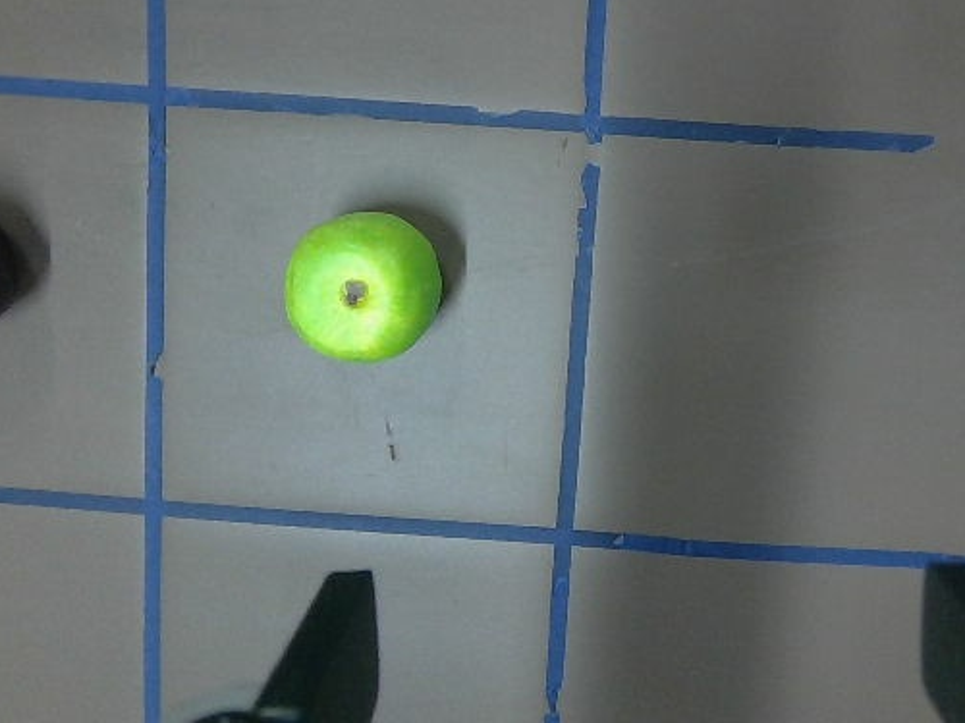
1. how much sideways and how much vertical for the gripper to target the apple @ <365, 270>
Left by 11.5 centimetres, up by 2.3 centimetres
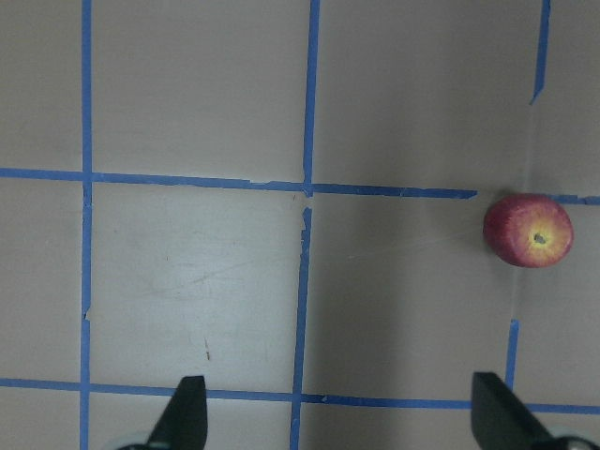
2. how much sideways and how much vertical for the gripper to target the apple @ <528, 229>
Right by 20.0 centimetres, up by 2.6 centimetres
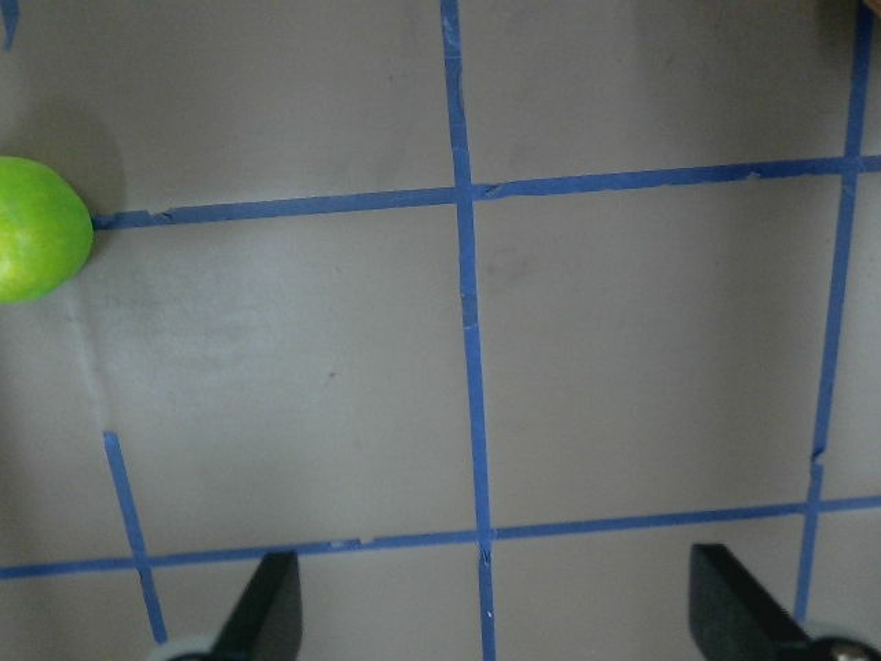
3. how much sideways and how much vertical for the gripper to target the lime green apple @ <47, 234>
Left by 22.2 centimetres, up by 8.8 centimetres
